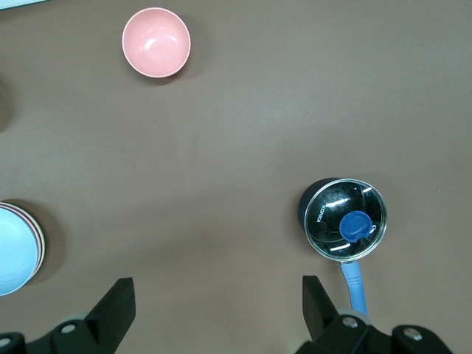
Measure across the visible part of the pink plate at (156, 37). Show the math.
True size ≈ 14.1 cm
Edge pixels: (122, 42), (190, 42)
Size in the image = 190 − 122 = 68 px
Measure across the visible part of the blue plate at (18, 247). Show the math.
True size ≈ 15.6 cm
Edge pixels: (19, 216), (19, 288)
Size in the image = 288 − 216 = 72 px
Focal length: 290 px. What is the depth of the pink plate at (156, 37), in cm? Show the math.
Distance = focal length × true size ÷ size in the image = 290 × 14.1 ÷ 68 = 60.1 cm
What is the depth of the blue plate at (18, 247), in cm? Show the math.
Distance = focal length × true size ÷ size in the image = 290 × 15.6 ÷ 72 = 62.8 cm
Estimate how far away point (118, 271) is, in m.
0.669
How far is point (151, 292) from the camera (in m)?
0.676
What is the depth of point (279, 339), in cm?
69.5
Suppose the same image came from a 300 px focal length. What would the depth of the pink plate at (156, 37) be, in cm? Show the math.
Distance = focal length × true size ÷ size in the image = 300 × 14.1 ÷ 68 = 62.2 cm
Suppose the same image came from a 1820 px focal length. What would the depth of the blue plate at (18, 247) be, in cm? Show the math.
Distance = focal length × true size ÷ size in the image = 1820 × 15.6 ÷ 72 = 394.3 cm
